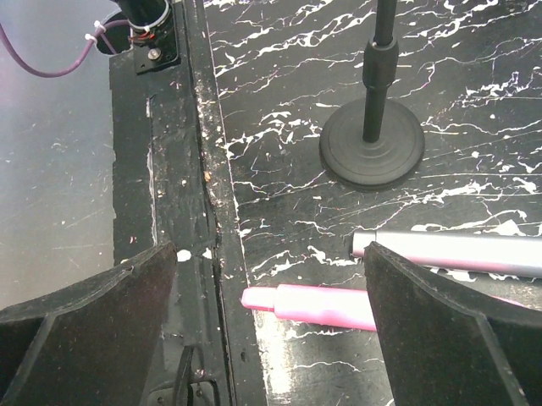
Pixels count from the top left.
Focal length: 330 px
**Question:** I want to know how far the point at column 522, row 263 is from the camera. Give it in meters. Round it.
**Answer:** It's about 0.26 meters away.

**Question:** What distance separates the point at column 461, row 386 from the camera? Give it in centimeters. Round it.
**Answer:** I'd estimate 7 centimeters.

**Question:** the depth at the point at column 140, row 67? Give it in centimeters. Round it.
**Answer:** Roughly 48 centimeters from the viewpoint.

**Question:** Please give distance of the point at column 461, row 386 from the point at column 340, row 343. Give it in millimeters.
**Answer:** About 246 millimeters apart.

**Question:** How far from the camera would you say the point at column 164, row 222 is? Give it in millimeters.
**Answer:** Roughly 389 millimeters.

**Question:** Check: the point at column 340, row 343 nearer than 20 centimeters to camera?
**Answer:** no

